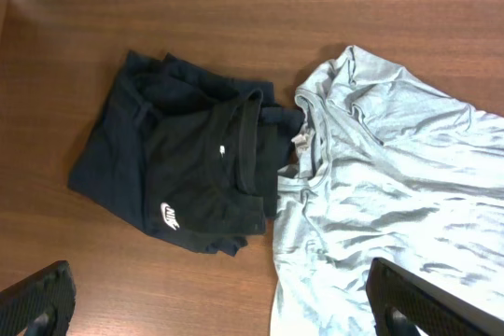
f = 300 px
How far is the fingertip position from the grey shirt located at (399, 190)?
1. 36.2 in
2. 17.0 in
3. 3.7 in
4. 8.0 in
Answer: 2.
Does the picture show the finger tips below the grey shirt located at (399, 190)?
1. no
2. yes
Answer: 2.
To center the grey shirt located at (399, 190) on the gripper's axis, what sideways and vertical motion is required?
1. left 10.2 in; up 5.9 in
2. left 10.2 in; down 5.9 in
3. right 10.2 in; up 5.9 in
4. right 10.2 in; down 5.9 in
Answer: 4.
